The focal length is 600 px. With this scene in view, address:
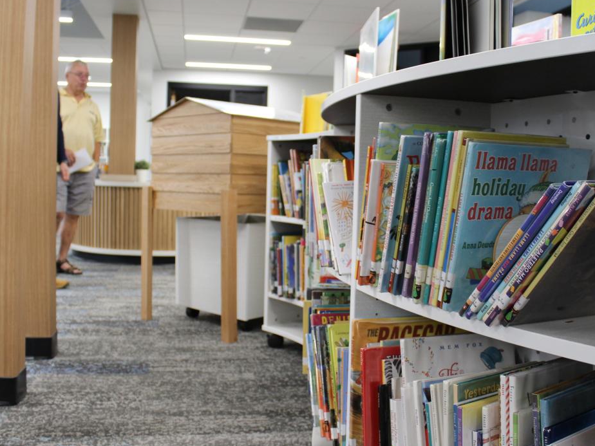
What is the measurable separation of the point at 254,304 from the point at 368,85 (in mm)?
2130

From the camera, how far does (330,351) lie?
4.82 feet

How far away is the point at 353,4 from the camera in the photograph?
6556 mm

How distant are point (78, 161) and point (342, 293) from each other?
11.0ft

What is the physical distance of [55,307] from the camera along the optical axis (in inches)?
104

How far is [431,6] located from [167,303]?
459 cm

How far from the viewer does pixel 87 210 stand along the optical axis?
457 cm

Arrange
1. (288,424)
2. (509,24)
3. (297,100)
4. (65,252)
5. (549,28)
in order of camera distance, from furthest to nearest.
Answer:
(297,100)
(65,252)
(288,424)
(549,28)
(509,24)

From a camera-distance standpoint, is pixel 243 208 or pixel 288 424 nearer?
pixel 288 424

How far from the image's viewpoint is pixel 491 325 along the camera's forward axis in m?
0.82

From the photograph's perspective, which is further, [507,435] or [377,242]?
[377,242]

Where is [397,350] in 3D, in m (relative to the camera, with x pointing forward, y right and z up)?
(1.09, 0.18, -0.23)

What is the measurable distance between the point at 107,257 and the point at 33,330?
3.53 m

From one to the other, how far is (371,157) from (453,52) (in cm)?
24

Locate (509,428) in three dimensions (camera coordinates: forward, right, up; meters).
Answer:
(0.81, 0.29, -0.28)

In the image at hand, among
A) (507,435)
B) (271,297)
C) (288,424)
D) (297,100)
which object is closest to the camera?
(507,435)

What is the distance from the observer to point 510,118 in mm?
1264

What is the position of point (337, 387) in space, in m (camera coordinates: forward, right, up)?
(1.43, 0.09, -0.39)

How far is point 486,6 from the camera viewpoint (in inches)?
37.7

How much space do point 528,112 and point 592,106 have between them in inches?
6.4

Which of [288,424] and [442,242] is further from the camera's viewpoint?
[288,424]

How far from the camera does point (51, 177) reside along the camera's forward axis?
102 inches

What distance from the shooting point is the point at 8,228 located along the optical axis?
7.07ft
